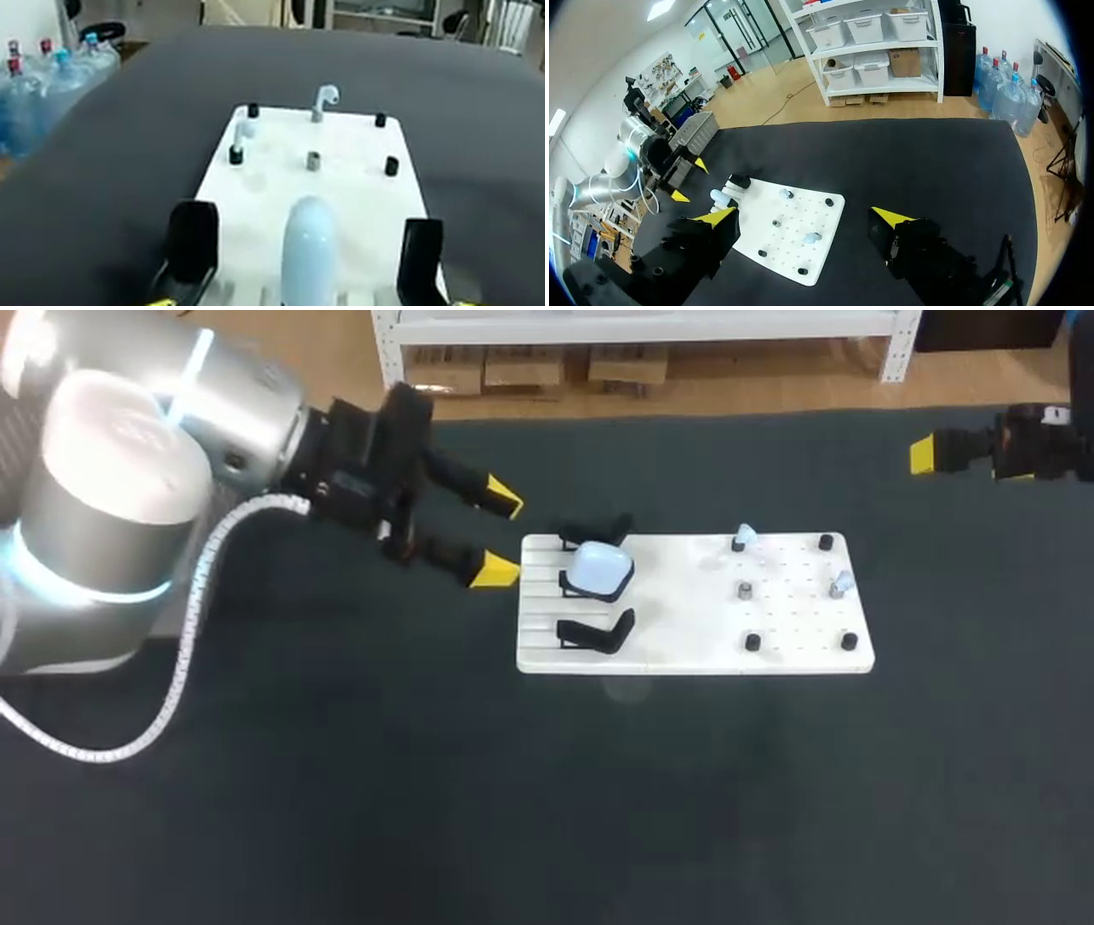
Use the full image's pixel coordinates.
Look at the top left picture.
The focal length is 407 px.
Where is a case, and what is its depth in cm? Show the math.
Location: (308, 259)
Endpoints: (281, 255), (335, 259)
Apparent size = sqrt((335 - 281)**2 + (259 - 255)**2) = 54 px
Actual size ~ 2.3 cm
Distance = focal length * actual size / apparent size = 407 * 2.3 / 54 = 17.3 cm
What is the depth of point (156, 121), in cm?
37.7
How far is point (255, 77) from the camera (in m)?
0.49
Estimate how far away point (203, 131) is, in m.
0.36
